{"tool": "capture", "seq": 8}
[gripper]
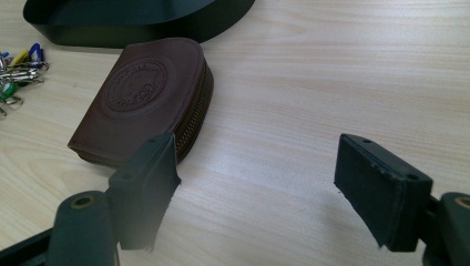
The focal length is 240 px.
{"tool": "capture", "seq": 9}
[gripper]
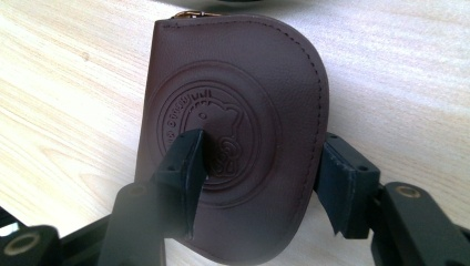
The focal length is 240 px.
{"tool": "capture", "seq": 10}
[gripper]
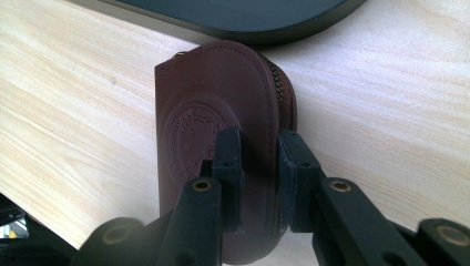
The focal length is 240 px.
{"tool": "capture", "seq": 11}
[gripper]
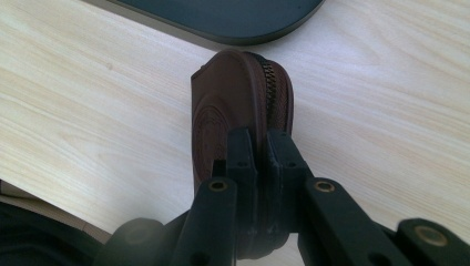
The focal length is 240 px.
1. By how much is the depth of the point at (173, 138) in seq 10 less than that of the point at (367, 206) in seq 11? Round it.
7 centimeters
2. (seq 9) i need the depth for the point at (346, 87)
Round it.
11 centimeters
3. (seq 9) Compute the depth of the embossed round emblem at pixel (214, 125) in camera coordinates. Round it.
10 centimeters
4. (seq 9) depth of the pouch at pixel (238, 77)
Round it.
10 centimeters
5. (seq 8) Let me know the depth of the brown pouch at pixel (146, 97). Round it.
16 centimeters
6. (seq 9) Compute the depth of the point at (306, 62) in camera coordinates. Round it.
9 centimeters
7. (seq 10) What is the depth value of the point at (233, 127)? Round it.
10 centimeters
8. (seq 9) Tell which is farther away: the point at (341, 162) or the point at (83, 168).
the point at (83, 168)
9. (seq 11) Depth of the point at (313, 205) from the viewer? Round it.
6 centimeters
